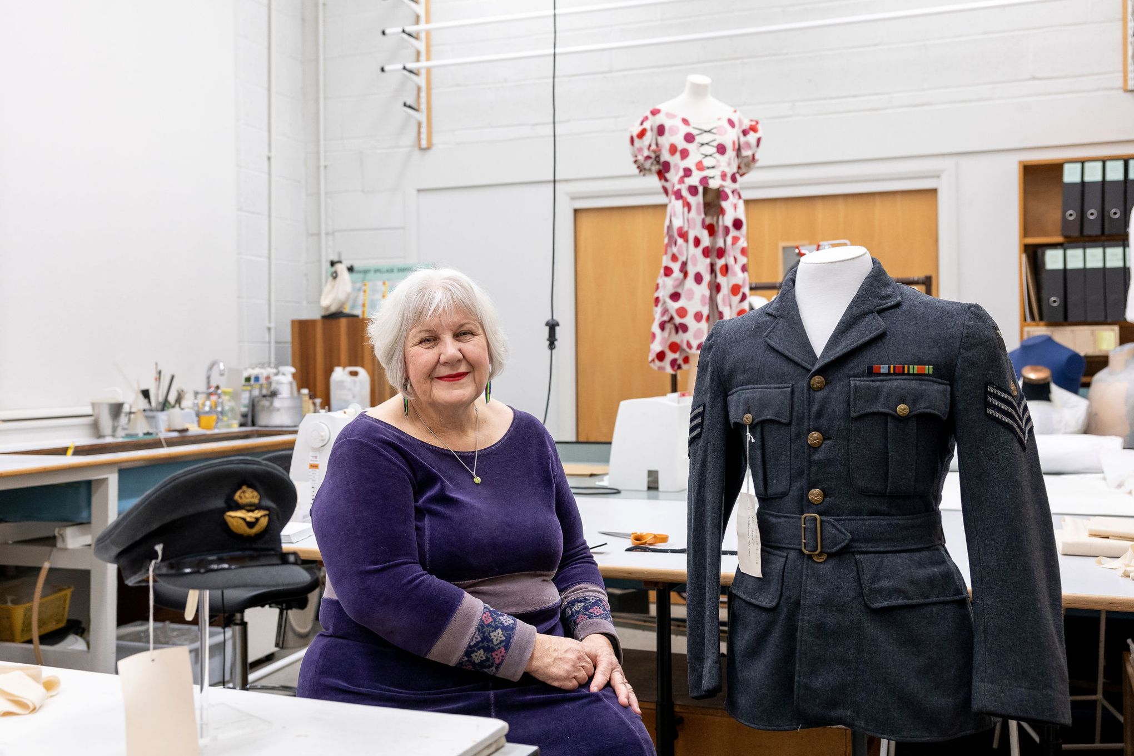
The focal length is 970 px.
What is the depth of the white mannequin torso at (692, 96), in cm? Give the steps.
Endpoints: (687, 76), (726, 114)
True size ≈ 20.5 cm
Apparent size = √((726 − 687)² + (114 − 76)²) = 54 px
Distance = focal length × true size / apparent size = 970 × 20.5 / 54 = 368.2 cm
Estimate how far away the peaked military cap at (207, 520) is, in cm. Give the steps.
Endpoints: (97, 538), (295, 508)
True size ≈ 23.5 cm
Apparent size = √((295 − 97)² + (538 − 508)²) = 200 px
Distance = focal length × true size / apparent size = 970 × 23.5 / 200 = 114.0 cm
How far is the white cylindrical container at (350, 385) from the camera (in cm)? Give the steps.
Endpoints: (339, 366), (339, 410)
True size ≈ 24.1 cm
Apparent size = 410 − 366 = 44 px
Distance = focal length × true size / apparent size = 970 × 24.1 / 44 = 531.3 cm
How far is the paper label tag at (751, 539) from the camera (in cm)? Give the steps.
Endpoints: (747, 492), (750, 576)
True size ≈ 12.9 cm
Apparent size = √((750 − 747)² + (576 − 492)²) = 84 px
Distance = focal length × true size / apparent size = 970 × 12.9 / 84 = 149.0 cm
